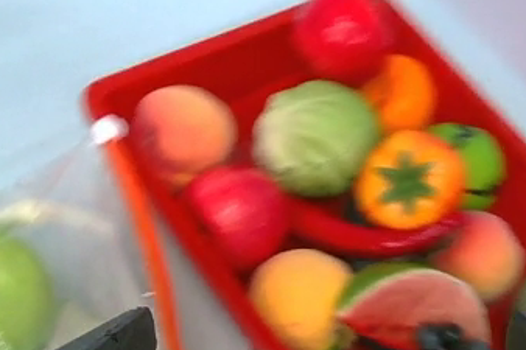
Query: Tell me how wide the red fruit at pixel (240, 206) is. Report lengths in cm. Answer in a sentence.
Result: The physical width of the red fruit at pixel (240, 206) comes out to 5.9 cm.
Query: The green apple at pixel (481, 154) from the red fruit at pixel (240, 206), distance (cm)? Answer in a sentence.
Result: The real-world distance between the green apple at pixel (481, 154) and the red fruit at pixel (240, 206) is approximately 19.7 cm.
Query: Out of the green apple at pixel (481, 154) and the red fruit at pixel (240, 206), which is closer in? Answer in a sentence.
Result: Looking at the green apple at pixel (481, 154) and the red fruit at pixel (240, 206), what sits nearer the lens is the red fruit.
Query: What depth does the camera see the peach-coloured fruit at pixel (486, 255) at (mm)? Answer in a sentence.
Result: The peach-coloured fruit at pixel (486, 255) appears at a camera distance of 447 mm.
